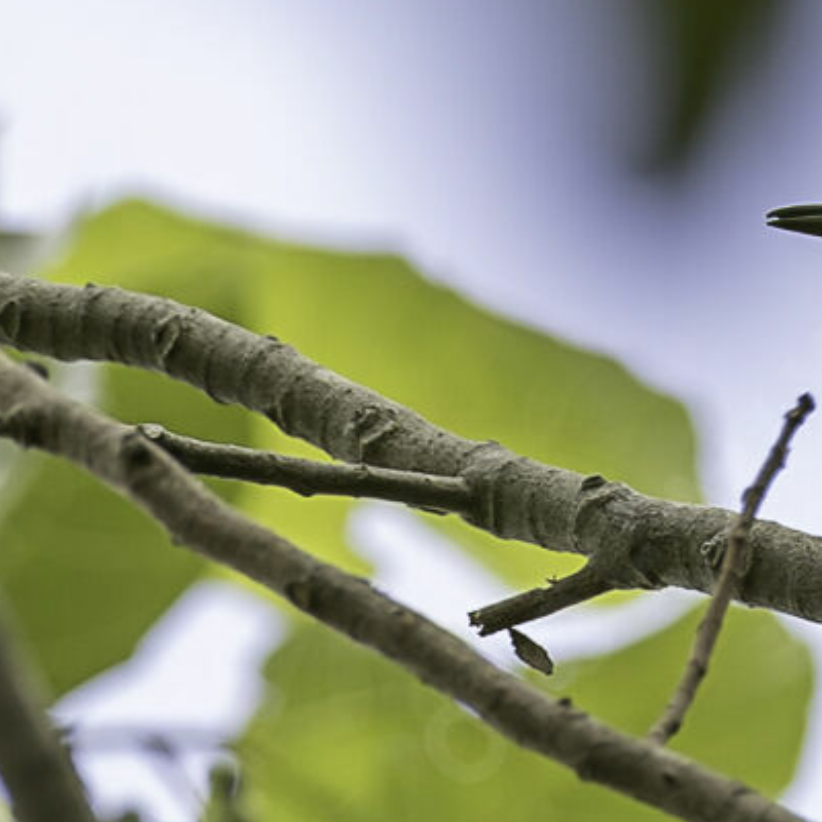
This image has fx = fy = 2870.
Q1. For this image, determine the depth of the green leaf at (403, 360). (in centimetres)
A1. 60.1

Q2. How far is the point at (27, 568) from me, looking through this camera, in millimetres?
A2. 562

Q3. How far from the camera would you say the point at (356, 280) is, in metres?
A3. 0.598

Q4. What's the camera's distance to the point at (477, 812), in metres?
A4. 0.593

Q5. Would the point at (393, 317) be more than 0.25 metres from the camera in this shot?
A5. Yes.

